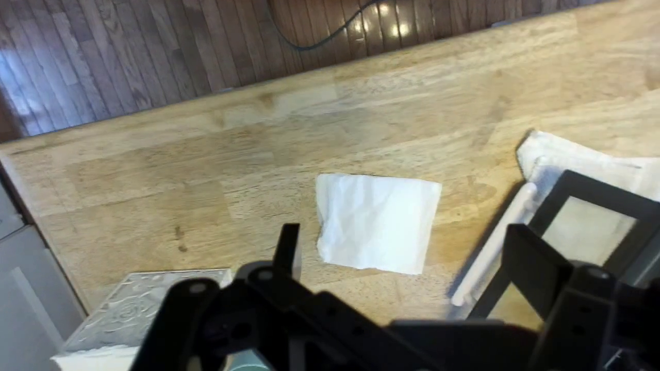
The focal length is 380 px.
The photo places pixel column 155, row 240 at a depth of 21.5 inches.
With pixel column 507, row 203 set to zero depth, pixel column 244, row 58 sits at 27.3 inches.
The extra depth of pixel column 96, row 254 over pixel column 448, row 86 is 3.9 inches.
